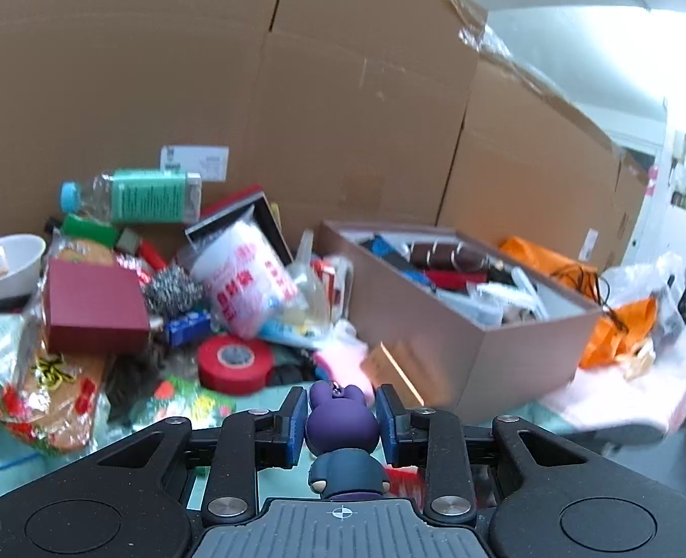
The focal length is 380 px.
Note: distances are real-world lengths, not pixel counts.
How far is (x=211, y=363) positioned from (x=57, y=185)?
0.273 meters

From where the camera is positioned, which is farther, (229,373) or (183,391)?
(229,373)

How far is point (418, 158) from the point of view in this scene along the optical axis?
55.6 cm

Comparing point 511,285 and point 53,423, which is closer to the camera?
point 53,423

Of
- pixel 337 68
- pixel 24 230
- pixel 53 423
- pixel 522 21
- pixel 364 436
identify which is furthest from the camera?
pixel 522 21

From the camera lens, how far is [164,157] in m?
0.385

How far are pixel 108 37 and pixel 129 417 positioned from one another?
1.269ft

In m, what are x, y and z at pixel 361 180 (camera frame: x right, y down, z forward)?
(0.027, -0.139, 0.525)

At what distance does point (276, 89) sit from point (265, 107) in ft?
0.087

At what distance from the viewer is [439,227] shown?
0.633 metres

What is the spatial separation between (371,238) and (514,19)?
2.048 meters

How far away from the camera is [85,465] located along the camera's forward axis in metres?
0.060

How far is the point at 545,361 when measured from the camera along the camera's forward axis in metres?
0.371

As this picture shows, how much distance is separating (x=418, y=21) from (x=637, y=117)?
304.5 centimetres

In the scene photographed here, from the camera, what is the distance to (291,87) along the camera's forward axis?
420mm

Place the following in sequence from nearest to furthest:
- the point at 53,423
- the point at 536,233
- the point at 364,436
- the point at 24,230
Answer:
the point at 364,436
the point at 53,423
the point at 24,230
the point at 536,233

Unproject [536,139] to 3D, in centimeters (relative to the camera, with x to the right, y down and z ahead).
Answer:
(38.8, -28.6, 66.0)

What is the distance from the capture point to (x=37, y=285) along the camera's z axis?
0.257 metres

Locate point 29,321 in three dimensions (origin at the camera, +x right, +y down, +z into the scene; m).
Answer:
(-0.231, 0.026, 0.208)

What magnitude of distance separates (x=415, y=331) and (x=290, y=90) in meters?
0.316

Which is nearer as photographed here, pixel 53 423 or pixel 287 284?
pixel 53 423

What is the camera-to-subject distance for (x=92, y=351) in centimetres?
23.6

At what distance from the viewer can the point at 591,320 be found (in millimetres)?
402
